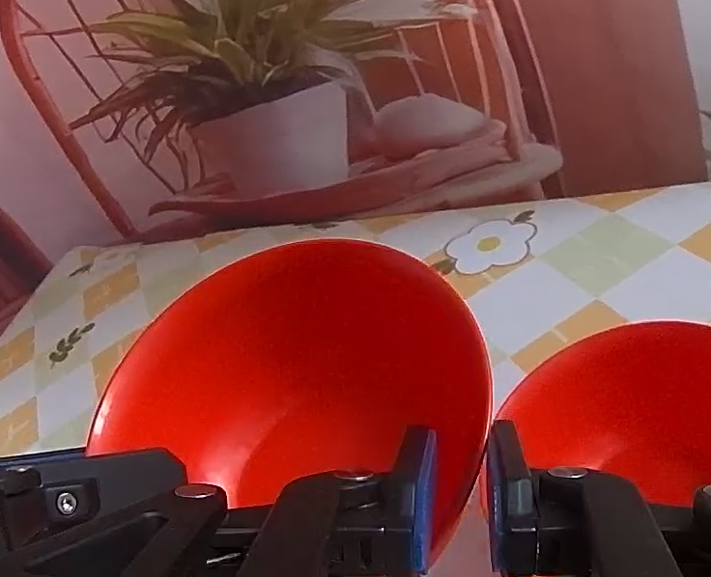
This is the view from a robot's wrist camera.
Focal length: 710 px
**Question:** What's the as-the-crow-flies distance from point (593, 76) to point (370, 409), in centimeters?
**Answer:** about 39.1 cm

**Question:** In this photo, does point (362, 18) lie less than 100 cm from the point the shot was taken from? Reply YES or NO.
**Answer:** YES

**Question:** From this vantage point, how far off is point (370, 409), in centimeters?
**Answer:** about 19.7 cm

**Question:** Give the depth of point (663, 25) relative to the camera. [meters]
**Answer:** about 0.449 m

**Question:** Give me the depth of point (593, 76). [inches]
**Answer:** about 19.5 in

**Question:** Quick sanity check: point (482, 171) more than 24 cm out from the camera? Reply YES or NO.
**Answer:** YES

